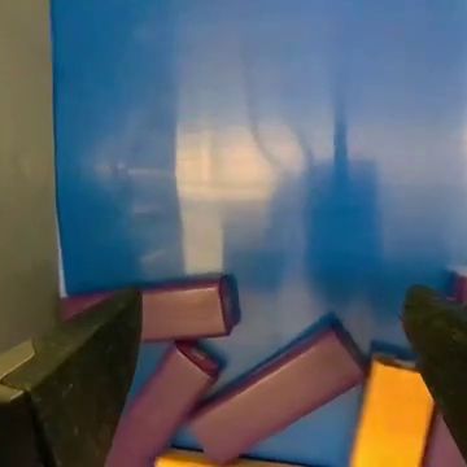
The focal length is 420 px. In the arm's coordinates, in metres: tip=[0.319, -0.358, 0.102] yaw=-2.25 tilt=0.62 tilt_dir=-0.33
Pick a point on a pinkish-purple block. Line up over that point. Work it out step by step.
Pinkish-purple block: at (191, 313)
Spot straight below the gripper: (305, 314)
Gap right in the image ≈ -0.047 m
Gap up in the image ≈ 0.001 m
Image right, in the arm's axes = (cos(yaw), sin(yaw)) = (cos(-2.25), sin(-2.25)) = (-0.628, -0.778)
Image up, in the arm's axes = (-sin(yaw), cos(yaw)) = (0.778, -0.628)
Move = gap right × image right + gap up × image up = -0.047 × (-0.628, -0.778) + 0.001 × (0.778, -0.628) = (0.030, 0.036) m
New position = tip + move = (0.319, -0.358) + (0.030, 0.036) = (0.349, -0.322) m
Length of the move = √(0.030² + 0.036²) = 0.047 m
Lined up to begin with (within 0.02 m)? 0.047 ≥ 0.02, so no
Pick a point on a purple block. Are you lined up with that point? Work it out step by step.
Purple block: at (318, 370)
Spot straight below the gripper: (305, 314)
Gap right in the image ≈ 0.004 m
Gap up in the image ≈ -0.022 m
Image right, in the arm's axes = (cos(yaw), sin(yaw)) = (cos(-2.25), sin(-2.25)) = (-0.628, -0.778)
Image up, in the arm's axes = (-sin(yaw), cos(yaw)) = (0.778, -0.628)
Move = gap right × image right + gap up × image up = 0.004 × (-0.628, -0.778) + (-0.022) × (0.778, -0.628) = (-0.020, 0.011) m
New position = tip + move = (0.319, -0.358) + (-0.020, 0.011) = (0.299, -0.347) m
Length of the move = √((-0.020)² + 0.011²) = 0.023 m
Lined up (within 0.02 m)? 0.023 ≥ 0.02, so no
